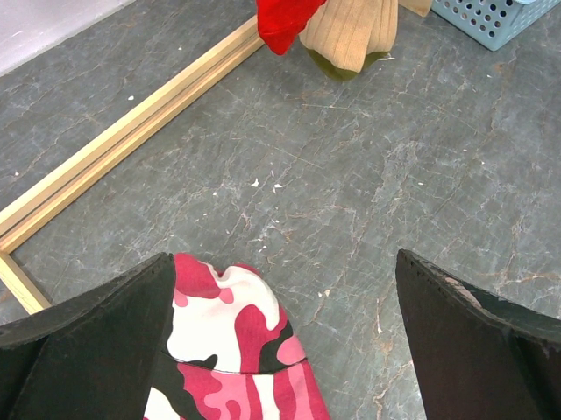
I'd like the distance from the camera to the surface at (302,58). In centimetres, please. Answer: I'd say 49.8 centimetres.
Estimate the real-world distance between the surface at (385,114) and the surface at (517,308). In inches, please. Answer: They're about 15.8 inches apart.
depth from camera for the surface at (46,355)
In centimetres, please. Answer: Close to 7.0 centimetres.
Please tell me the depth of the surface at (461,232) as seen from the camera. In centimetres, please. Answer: Around 39.3 centimetres.
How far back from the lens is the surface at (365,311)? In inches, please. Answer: Looks like 14.3 inches.
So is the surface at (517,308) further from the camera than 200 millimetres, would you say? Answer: nope
